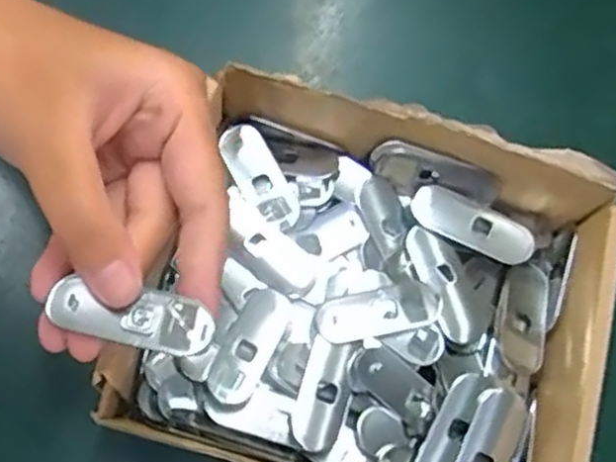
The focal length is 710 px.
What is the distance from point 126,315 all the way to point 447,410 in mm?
132

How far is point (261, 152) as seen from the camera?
0.30 meters

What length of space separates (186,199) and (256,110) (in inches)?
3.61

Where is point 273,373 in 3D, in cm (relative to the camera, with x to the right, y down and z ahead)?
(-1.4, 5.5, 27.3)

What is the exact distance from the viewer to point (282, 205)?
291mm

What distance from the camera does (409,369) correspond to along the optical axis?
277 mm

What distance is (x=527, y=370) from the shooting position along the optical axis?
0.923 ft

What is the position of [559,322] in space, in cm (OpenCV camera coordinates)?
(9.6, 3.6, 29.0)

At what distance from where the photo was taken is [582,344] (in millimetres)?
271

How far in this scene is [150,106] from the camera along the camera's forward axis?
0.21 meters

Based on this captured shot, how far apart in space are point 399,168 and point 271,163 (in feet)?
0.17

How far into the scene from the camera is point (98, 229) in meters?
0.20

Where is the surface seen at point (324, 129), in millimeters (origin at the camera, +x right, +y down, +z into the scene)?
(6, -41, 297)

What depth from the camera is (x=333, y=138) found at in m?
0.30

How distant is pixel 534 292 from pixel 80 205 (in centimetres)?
18.9

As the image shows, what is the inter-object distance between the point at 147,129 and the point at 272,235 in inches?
3.51

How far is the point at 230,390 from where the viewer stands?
26.1 cm
